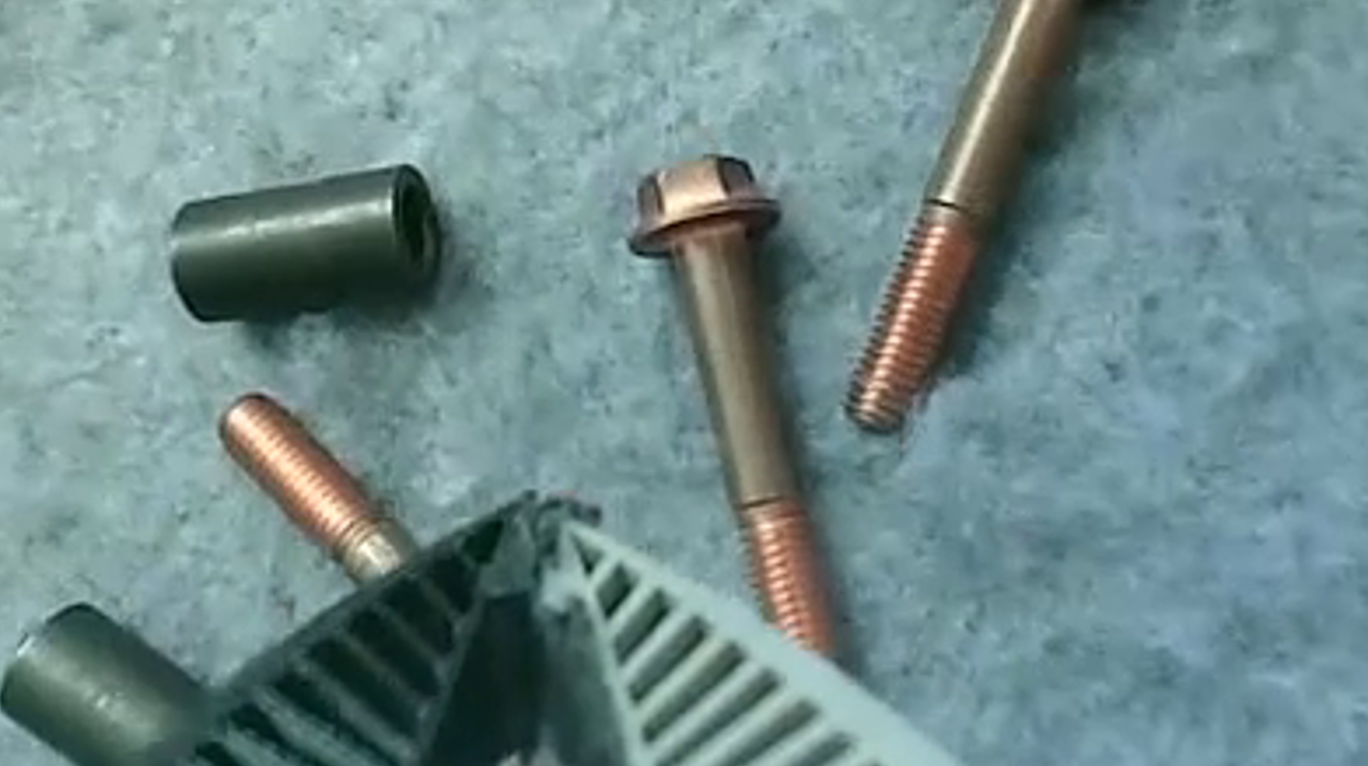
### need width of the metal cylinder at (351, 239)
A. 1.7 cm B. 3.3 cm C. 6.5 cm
A.

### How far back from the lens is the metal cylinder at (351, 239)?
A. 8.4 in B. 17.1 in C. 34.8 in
A.

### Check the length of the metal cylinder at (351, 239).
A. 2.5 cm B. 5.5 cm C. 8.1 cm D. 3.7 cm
D.

